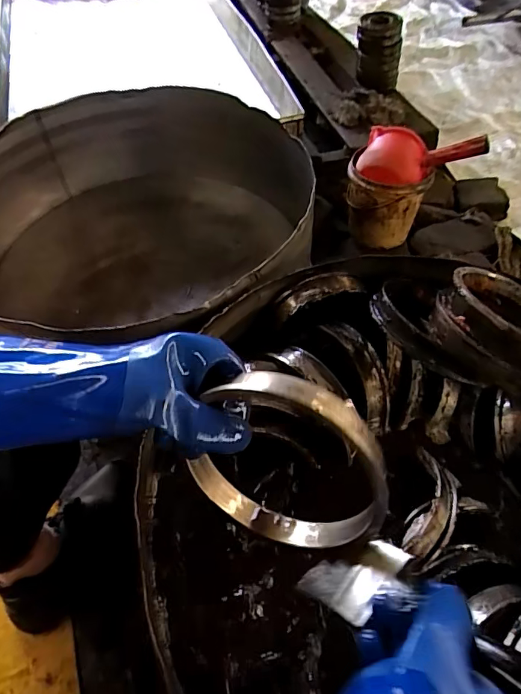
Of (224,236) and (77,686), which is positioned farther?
(224,236)

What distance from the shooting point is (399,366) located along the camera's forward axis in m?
0.554

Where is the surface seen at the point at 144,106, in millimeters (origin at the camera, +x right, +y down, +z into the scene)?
(-230, -479, 937)

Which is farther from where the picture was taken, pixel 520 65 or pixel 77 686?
pixel 520 65

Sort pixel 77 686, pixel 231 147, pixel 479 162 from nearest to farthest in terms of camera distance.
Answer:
pixel 77 686 < pixel 231 147 < pixel 479 162

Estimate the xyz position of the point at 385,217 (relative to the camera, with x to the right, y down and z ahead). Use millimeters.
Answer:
(267, -276, 1004)

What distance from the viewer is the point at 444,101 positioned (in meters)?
1.536

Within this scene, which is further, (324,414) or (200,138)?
(200,138)

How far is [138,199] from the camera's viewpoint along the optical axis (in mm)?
1016

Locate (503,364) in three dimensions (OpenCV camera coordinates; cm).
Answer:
(23.4, 1.6, 45.2)

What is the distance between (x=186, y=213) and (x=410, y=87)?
3.351 ft

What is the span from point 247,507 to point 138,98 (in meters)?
0.833

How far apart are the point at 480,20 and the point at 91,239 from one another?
144.2 cm

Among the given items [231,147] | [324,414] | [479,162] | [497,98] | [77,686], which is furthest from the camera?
[497,98]

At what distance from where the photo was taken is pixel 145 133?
0.971 metres

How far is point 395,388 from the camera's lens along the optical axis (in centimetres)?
55.4

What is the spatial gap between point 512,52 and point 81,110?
1.457 meters

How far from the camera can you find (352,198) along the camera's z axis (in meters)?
1.020

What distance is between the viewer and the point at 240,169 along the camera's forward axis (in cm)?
96.0

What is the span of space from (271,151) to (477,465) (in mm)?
651

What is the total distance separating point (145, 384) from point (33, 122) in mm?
734

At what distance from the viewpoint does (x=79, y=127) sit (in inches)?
36.33

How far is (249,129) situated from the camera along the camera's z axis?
879 mm
